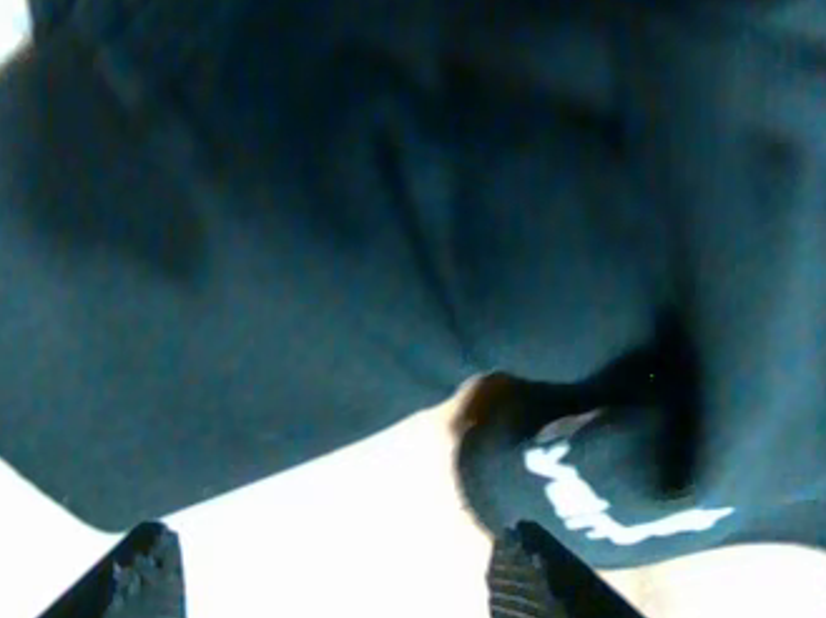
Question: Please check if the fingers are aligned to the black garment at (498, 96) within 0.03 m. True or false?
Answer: False

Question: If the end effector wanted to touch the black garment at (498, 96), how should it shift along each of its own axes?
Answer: 0.027 m to the right, 0.040 m up, 0.062 m forward

